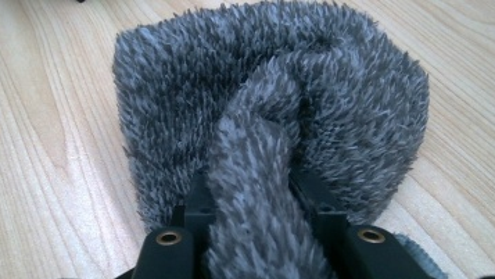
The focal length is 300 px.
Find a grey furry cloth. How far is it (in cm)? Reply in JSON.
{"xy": [264, 85], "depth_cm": 8.8}
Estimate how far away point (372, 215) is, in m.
0.104
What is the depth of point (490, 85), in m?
0.150
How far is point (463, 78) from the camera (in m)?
0.152
